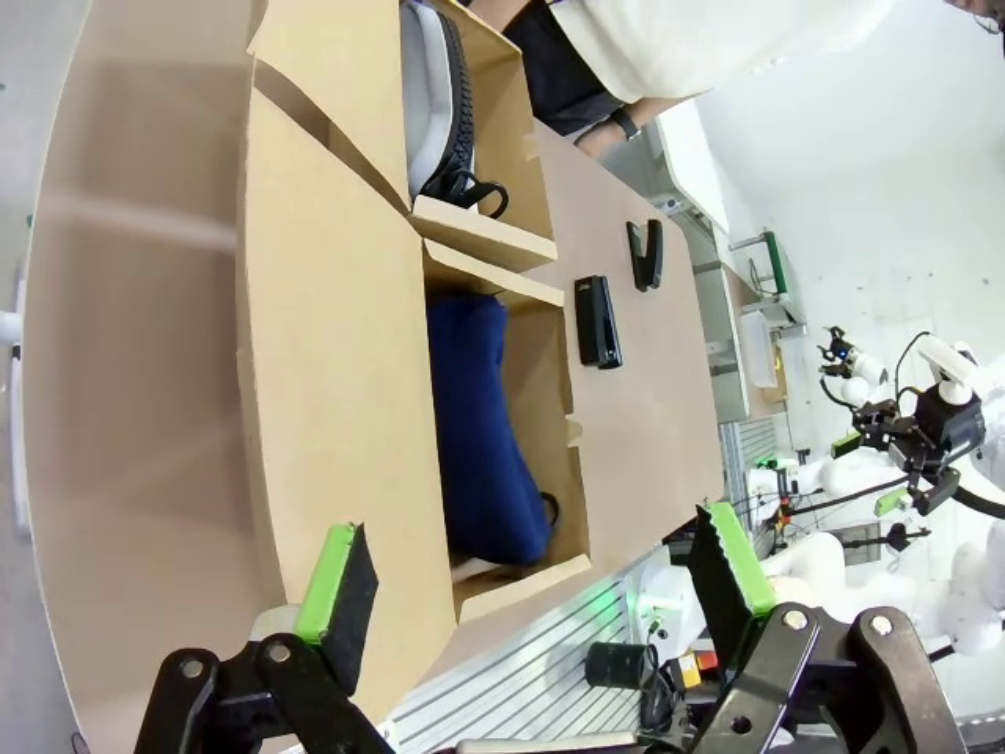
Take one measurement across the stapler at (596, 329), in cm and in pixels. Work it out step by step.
Physical size ≈ 12.0 cm
Edge pixels: (587, 276), (603, 368)
Size in the image = √((603 − 587)² + (368 − 276)²) = 93 px
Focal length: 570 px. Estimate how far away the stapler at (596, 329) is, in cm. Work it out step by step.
Distance from the camera = focal length × physical size / size in the image = 570 × 12.0 / 93 = 73.5 cm
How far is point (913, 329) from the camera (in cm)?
262.3
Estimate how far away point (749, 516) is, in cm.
189.1
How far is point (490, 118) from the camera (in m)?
0.549
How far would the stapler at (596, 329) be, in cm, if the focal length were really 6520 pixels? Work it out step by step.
Distance from the camera = focal length × physical size / size in the image = 6520 × 12.0 / 93 = 841.3 cm
